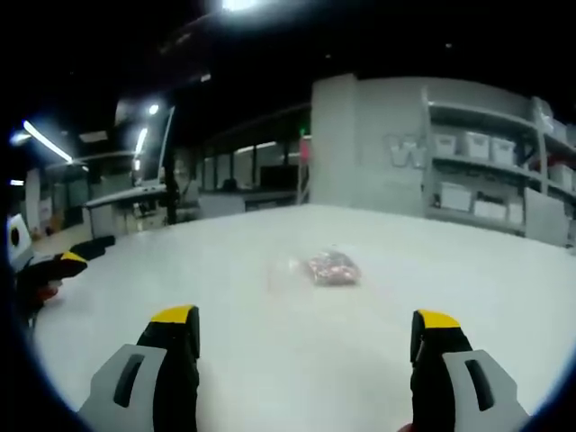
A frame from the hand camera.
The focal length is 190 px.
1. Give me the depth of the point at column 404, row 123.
84.9 in
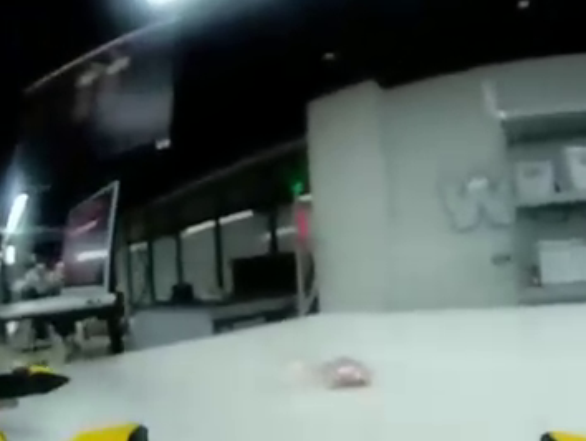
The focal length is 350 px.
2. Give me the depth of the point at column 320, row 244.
134.8 in
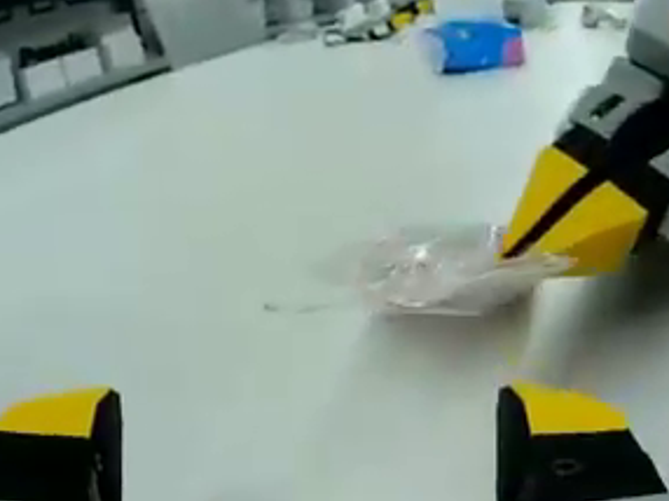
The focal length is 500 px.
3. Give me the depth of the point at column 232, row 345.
9.0 in
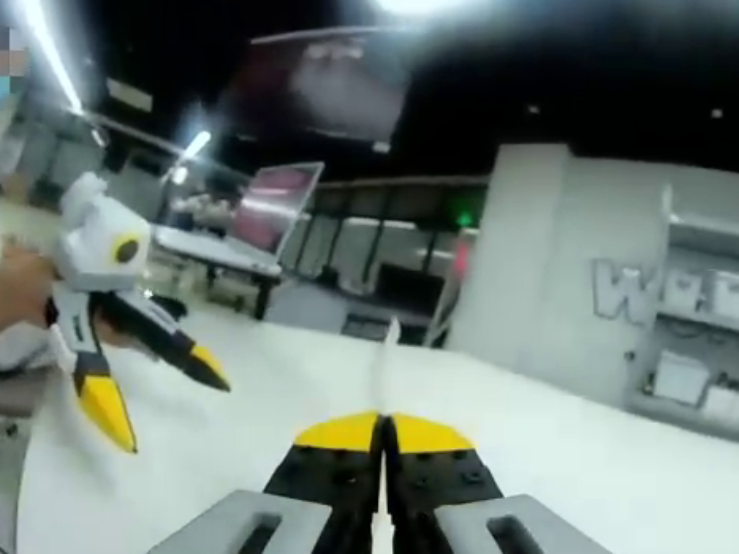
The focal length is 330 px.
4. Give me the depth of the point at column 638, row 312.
79.6 in
